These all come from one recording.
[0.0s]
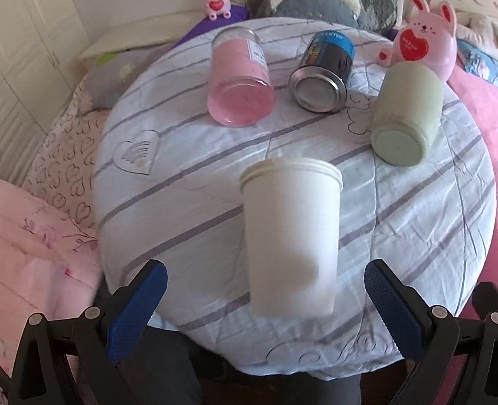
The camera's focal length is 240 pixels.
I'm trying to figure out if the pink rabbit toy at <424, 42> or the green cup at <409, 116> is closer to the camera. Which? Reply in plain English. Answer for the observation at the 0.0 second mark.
It looks like the green cup is nearer.

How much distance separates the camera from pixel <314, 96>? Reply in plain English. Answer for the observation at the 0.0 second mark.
227 millimeters or so.

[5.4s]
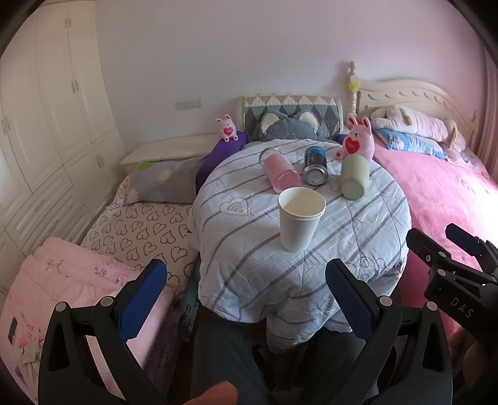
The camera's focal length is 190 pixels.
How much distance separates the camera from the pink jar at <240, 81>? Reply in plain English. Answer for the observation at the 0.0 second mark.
Roughly 197 millimeters from the viewpoint.

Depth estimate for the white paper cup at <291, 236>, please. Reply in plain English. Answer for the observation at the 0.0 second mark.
Close to 133 millimeters.

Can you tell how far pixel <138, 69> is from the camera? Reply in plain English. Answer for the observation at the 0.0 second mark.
Looks like 856 millimeters.

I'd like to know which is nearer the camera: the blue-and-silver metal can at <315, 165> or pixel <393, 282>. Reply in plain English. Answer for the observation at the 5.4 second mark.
Pixel <393, 282> is closer to the camera.

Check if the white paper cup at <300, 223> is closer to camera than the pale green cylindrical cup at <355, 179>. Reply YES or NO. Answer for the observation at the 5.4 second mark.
YES

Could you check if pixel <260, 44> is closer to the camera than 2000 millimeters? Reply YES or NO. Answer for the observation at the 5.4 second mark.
YES

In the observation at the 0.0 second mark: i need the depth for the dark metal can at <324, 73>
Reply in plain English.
Roughly 202 millimeters from the viewpoint.

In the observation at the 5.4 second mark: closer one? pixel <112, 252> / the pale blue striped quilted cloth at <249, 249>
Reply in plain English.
The pale blue striped quilted cloth at <249, 249> is closer.

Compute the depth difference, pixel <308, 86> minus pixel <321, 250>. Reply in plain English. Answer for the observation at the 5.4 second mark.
857 millimeters farther.

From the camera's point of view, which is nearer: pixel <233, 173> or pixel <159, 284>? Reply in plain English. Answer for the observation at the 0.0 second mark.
pixel <159, 284>

